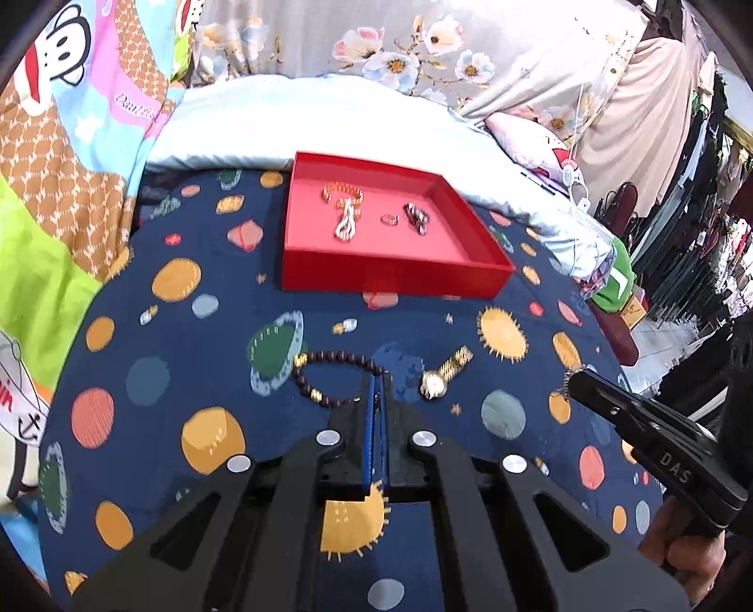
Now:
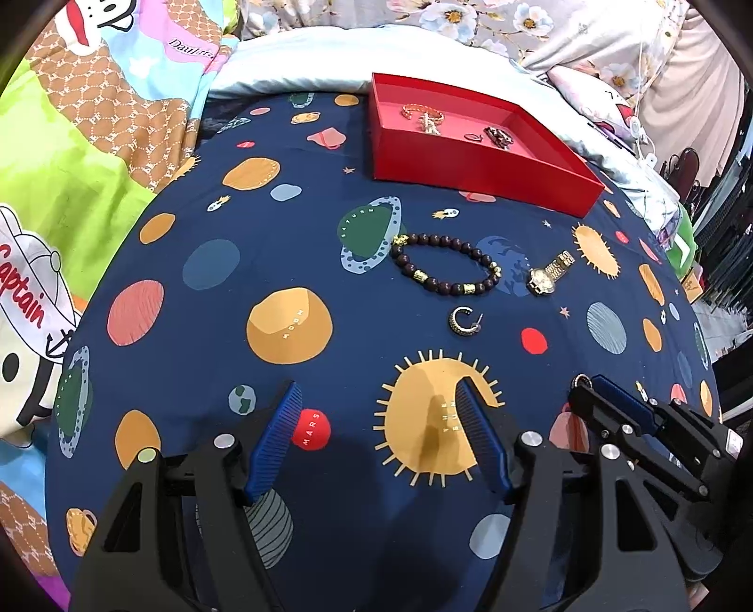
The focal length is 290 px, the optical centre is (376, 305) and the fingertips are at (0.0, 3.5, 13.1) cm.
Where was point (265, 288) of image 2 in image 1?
[191, 407]
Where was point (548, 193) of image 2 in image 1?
[454, 283]
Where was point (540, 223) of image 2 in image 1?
[441, 319]
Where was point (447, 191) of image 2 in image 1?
[351, 297]
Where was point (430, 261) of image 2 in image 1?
[326, 378]
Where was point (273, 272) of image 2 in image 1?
[196, 393]
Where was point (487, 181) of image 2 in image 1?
[389, 284]
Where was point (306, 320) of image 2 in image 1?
[225, 438]
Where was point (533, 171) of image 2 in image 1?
[435, 270]
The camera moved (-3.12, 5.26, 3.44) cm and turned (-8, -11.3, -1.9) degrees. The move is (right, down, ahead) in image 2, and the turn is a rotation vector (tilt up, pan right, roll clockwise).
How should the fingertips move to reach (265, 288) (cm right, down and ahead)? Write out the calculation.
Match in image 1: (191, 407)
Lens distortion: too large to triangulate
Depth: about 15.8 cm
Right of the camera: about -6.4 cm
Down from the camera: about -1.0 cm
Offset = (right, down, depth) - fingertips = (-6.4, -1.0, 15.8) - (0.0, 3.5, 13.1) = (-6.4, -4.5, 2.7) cm
Between the fingers? no
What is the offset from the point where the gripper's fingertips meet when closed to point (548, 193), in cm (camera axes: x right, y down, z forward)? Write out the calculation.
Match in image 1: (454, 283)
Lens distortion: too large to triangulate
Depth: about 23.0 cm
Right of the camera: about 16.6 cm
Down from the camera: about -10.9 cm
Offset = (right, down, depth) - fingertips = (16.6, -10.9, 23.0) - (0.0, 3.5, 13.1) = (16.6, -14.4, 9.9) cm
Between the fingers? no
